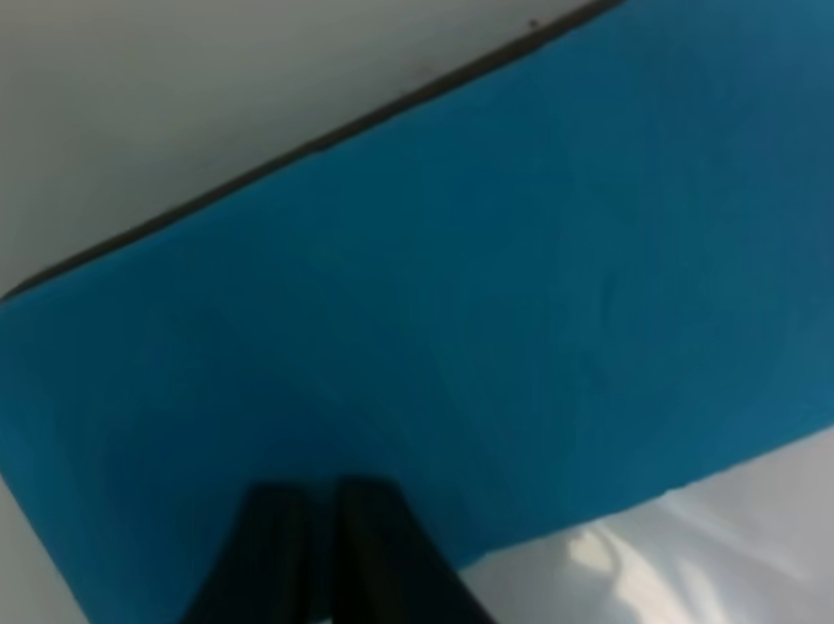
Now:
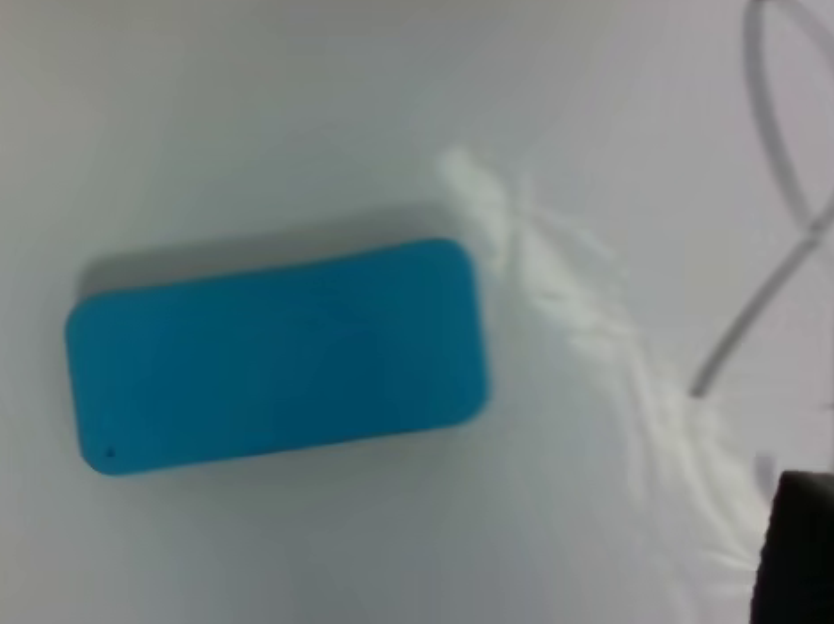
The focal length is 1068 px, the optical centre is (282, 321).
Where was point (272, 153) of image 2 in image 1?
out of view
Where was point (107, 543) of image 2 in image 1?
out of view
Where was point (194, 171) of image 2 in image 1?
out of view
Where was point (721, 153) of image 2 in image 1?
out of view
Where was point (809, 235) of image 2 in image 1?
out of view
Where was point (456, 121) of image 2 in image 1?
out of view
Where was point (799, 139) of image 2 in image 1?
out of view
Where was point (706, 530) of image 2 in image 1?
out of view
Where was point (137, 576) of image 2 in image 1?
out of view
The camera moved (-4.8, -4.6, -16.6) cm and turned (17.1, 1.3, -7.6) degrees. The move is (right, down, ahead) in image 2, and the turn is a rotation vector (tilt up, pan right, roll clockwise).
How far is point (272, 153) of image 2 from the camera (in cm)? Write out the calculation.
Same point in image 1: out of view, so can't triangulate
Depth by eye ≈ 27.4 cm
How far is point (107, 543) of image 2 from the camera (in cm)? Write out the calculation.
Same point in image 1: out of view, so can't triangulate
Depth by eye ≈ 27.9 cm
